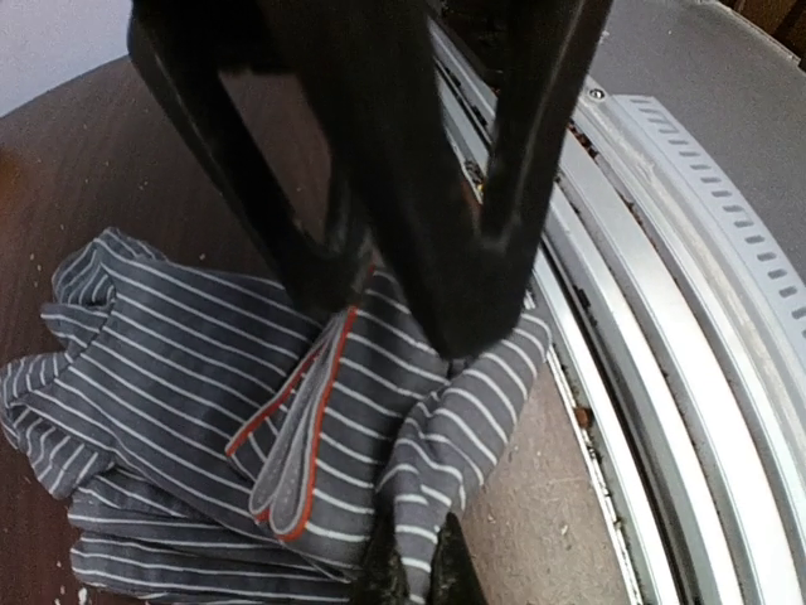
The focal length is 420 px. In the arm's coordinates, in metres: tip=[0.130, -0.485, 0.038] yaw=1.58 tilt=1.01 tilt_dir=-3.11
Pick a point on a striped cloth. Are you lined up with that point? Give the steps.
Striped cloth: pixel (224, 435)
Where the gripper would land, going straight down: (423, 536)
Gap right in the image ≈ -0.063 m
Gap up in the image ≈ 0.028 m
Image right, in the arm's axes = (cos(yaw), sin(yaw)) = (cos(1.58), sin(1.58)) = (-0.009, 1.000)
Image up, in the arm's axes = (-sin(yaw), cos(yaw)) = (-1.000, -0.009)
Move = gap right × image right + gap up × image up = -0.063 × (-0.009, 1.000) + 0.028 × (-1.000, -0.009) = (-0.027, -0.063) m
Target = tip + move = (0.130, -0.485) + (-0.027, -0.063) = (0.103, -0.548) m
Length of the move = √((-0.027)² + (-0.063)²) = 0.069 m
Lined up (within 0.02 m)? 0.069 ≥ 0.02, so no
